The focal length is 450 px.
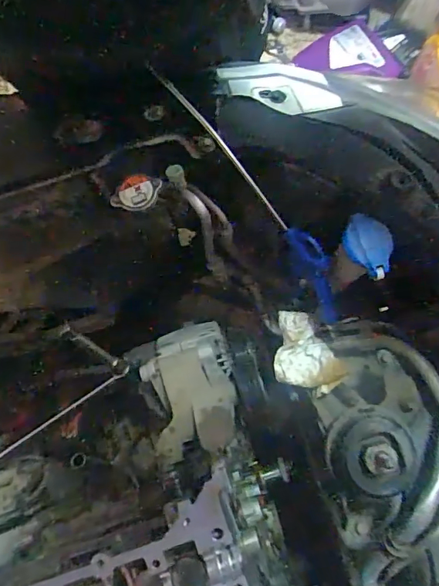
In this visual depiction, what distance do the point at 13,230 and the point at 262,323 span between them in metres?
0.353

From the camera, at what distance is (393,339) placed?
1.848ft

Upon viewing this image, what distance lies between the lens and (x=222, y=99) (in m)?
0.523

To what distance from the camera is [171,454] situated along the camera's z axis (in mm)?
590

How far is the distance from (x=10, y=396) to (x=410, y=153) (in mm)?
658

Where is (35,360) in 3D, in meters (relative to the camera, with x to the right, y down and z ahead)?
(-0.285, 0.105, 0.724)

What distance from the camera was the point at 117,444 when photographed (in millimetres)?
656

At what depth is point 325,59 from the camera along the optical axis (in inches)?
54.30

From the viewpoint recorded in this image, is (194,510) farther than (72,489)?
No

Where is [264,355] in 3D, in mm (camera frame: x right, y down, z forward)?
(66, 90, 656)

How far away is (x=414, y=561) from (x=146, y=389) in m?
0.389

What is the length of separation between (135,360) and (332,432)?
0.941ft

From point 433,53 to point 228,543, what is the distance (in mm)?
1342

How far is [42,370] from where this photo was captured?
716 millimetres

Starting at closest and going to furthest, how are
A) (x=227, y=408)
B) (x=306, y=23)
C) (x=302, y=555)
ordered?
(x=227, y=408), (x=302, y=555), (x=306, y=23)

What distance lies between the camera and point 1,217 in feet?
1.736

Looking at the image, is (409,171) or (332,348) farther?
(332,348)

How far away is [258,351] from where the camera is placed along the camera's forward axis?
664mm

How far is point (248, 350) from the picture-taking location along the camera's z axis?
0.679 meters

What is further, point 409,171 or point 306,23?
point 306,23

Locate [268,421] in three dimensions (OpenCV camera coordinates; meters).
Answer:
(0.073, 0.187, 0.659)

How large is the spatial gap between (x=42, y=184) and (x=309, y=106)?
318mm

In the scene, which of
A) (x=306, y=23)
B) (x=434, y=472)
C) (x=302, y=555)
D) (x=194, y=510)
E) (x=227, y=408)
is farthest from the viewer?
(x=306, y=23)
